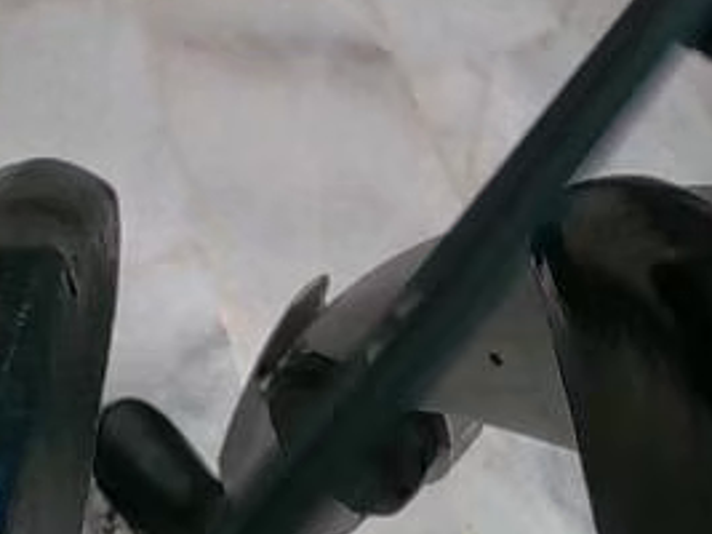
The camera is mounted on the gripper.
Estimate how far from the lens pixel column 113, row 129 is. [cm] 83.7 centimetres
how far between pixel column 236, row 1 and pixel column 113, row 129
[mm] 173 millimetres
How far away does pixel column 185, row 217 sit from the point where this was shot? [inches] 33.4 inches
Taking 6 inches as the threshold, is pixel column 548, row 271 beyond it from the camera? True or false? false
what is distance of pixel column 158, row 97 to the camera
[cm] 86.3 centimetres
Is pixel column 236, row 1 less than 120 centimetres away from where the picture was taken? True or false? true
